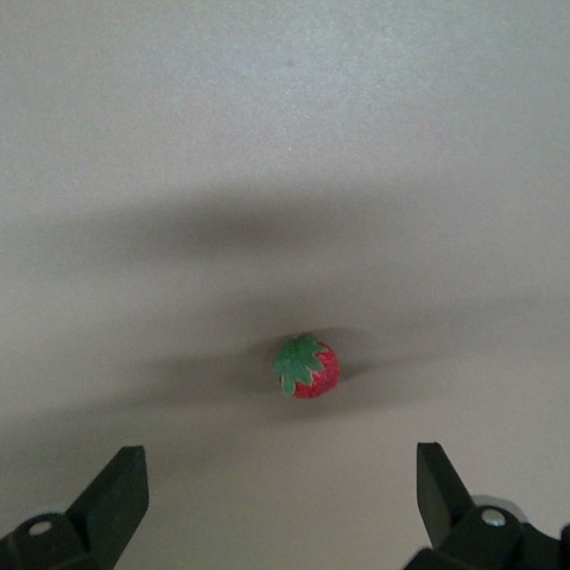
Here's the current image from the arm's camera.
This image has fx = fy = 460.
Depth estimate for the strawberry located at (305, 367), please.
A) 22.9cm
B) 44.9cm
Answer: A
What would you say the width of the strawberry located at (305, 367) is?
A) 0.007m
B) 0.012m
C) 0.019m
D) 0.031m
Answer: D
